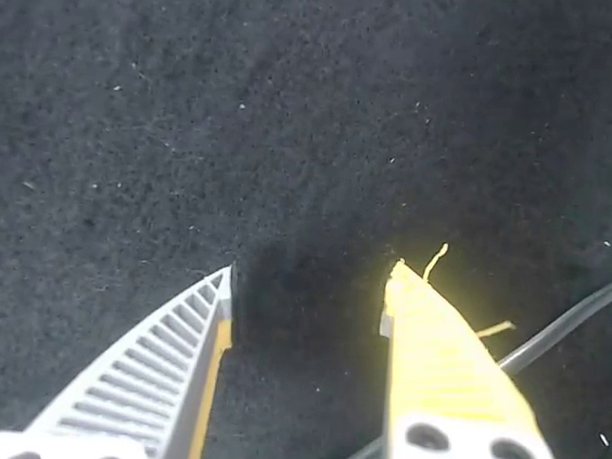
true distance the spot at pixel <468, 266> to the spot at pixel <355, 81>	59 mm.
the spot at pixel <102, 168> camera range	128 mm.
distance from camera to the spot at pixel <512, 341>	144 mm.
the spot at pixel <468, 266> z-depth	140 mm.
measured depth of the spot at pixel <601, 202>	141 mm.
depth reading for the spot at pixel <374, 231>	136 mm.
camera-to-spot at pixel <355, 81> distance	130 mm.
